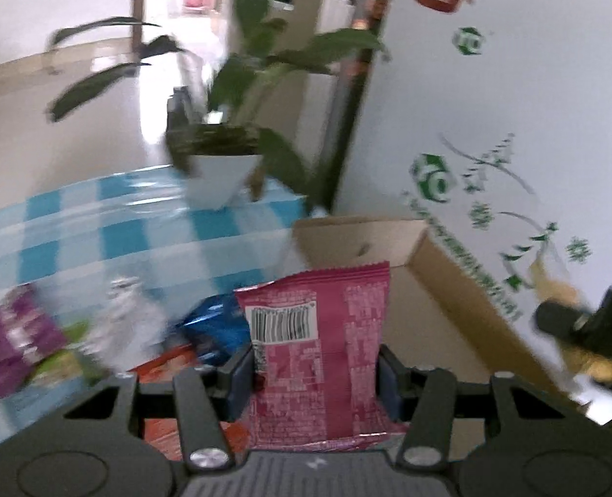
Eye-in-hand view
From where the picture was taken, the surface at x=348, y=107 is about 0.563 m away.
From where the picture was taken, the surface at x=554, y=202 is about 0.272 m away.
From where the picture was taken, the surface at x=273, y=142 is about 0.327 m away.
